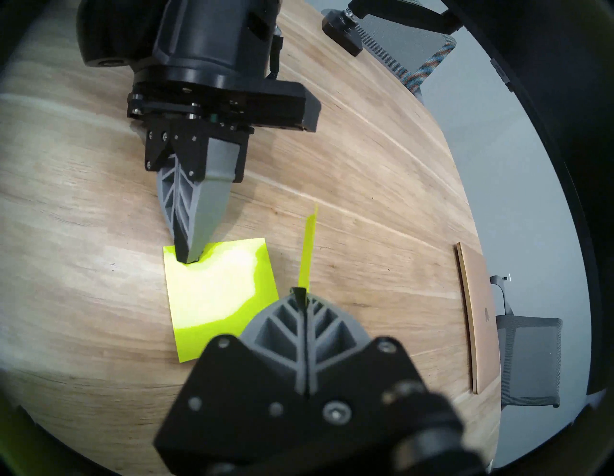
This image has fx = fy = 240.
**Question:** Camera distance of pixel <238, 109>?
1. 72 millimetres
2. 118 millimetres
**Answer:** 2. 118 millimetres

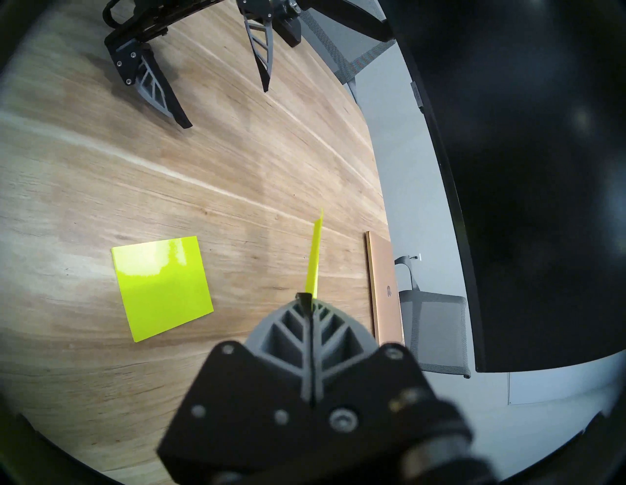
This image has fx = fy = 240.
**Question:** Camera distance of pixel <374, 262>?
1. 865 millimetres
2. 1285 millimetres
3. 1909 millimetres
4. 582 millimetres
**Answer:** 4. 582 millimetres

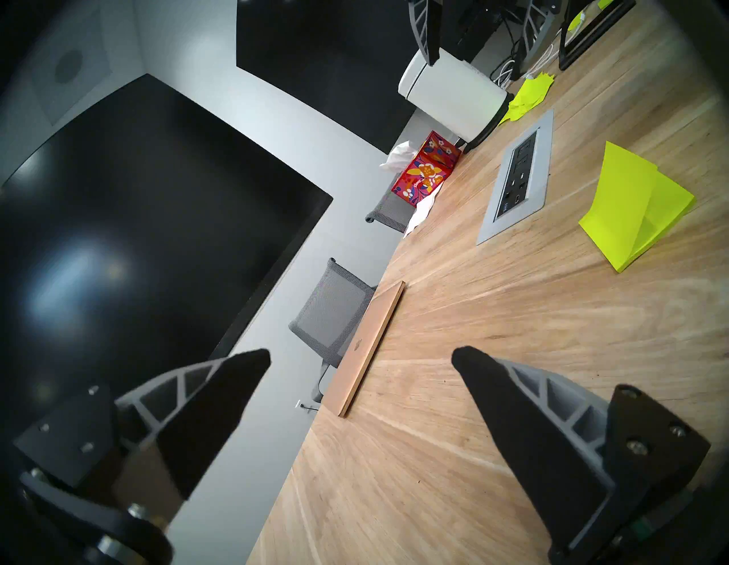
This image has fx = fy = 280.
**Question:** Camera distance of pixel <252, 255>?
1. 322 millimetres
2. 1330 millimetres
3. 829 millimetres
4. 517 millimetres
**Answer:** 1. 322 millimetres

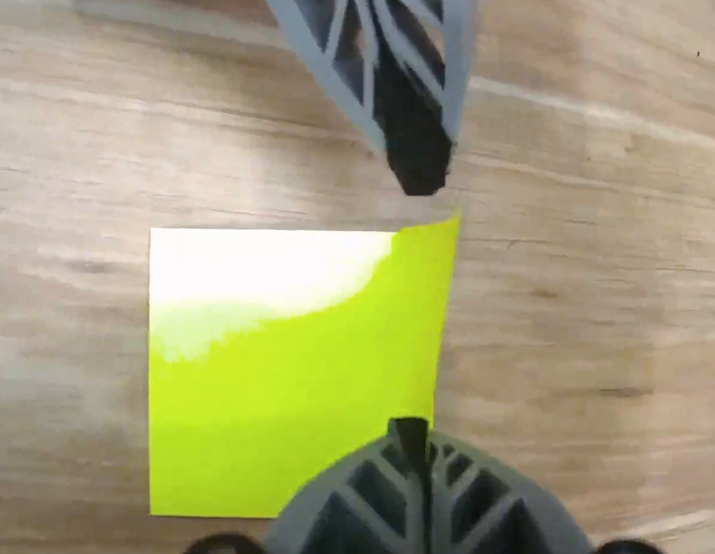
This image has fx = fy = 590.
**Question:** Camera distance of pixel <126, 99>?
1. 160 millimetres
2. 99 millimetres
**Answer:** 1. 160 millimetres

